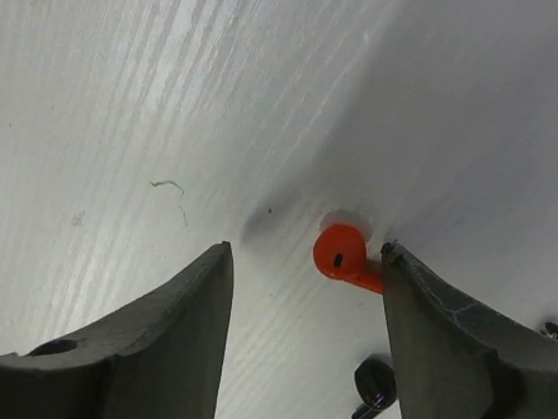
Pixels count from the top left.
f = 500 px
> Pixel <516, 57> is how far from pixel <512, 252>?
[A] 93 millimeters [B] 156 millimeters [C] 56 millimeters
[C]
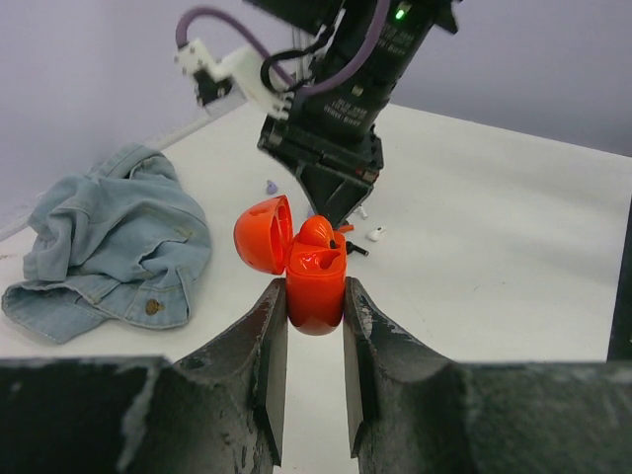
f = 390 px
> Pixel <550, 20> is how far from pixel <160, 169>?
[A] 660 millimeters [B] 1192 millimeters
[A]
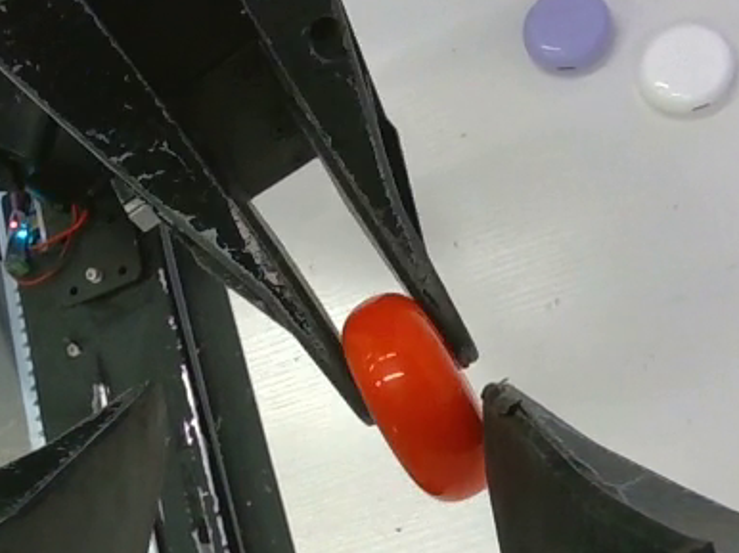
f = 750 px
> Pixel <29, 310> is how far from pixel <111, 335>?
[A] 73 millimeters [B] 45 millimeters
[A]
